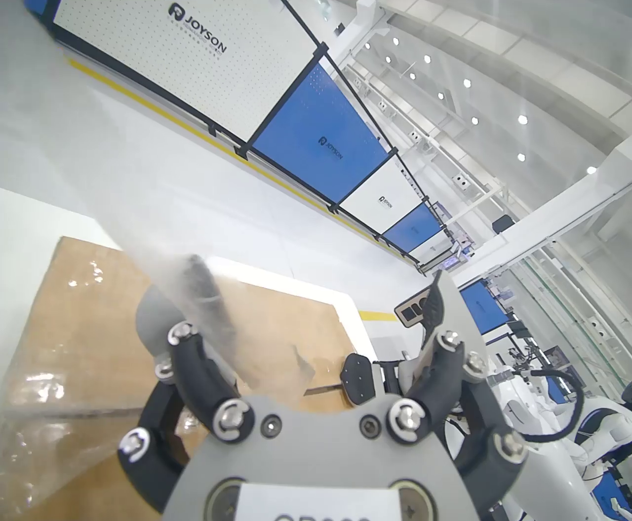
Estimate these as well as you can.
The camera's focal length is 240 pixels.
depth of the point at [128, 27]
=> About 53.0 in.
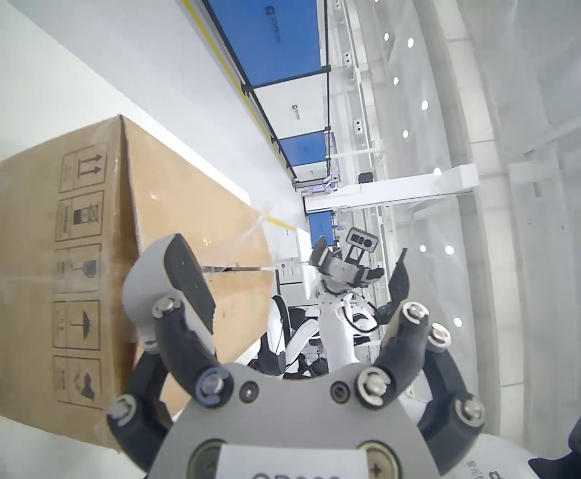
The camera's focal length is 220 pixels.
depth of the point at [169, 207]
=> About 7.4 in.
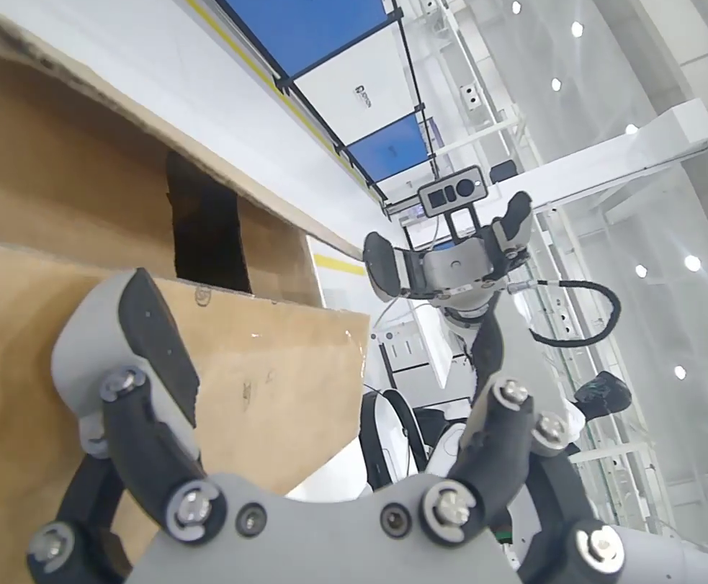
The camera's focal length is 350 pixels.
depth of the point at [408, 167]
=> About 210.9 in.
